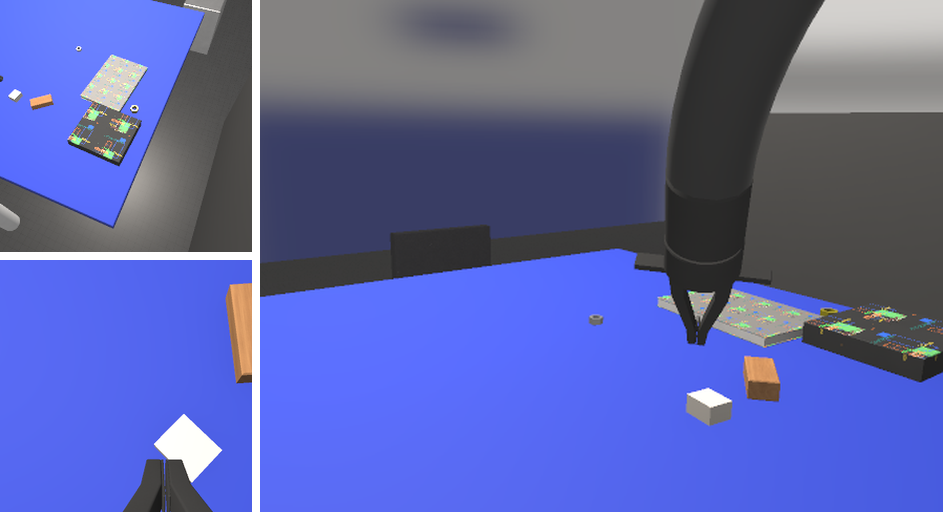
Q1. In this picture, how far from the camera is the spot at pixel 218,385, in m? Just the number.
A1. 0.256

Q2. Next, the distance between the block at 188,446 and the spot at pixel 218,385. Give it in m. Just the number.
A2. 0.059

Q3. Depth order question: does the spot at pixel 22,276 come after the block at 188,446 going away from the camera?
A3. yes

